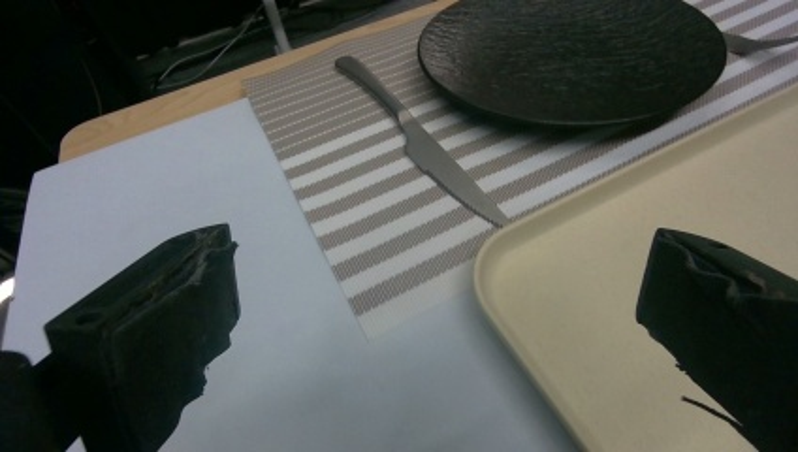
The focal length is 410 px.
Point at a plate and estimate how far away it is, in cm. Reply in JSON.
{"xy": [539, 61], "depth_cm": 30.7}
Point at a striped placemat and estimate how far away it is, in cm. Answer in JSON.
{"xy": [399, 236], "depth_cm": 22.7}
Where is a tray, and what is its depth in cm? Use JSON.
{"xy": [714, 189], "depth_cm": 21.8}
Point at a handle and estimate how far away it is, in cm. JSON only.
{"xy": [351, 66], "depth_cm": 34.2}
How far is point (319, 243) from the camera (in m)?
0.230
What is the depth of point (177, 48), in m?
1.845
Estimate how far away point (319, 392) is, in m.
0.178
